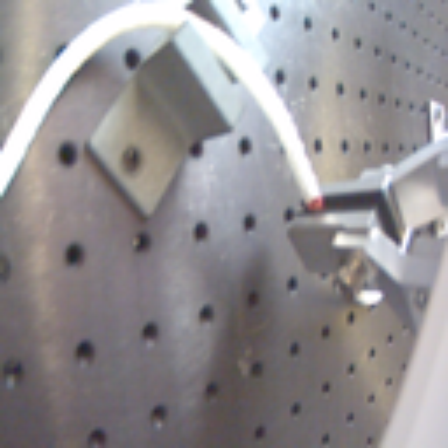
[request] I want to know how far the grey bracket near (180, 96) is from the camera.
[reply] In camera coordinates, the grey bracket near (180, 96) has a depth of 11.8 cm.
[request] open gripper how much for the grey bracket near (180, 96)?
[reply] For the grey bracket near (180, 96), the width is 2.7 cm.
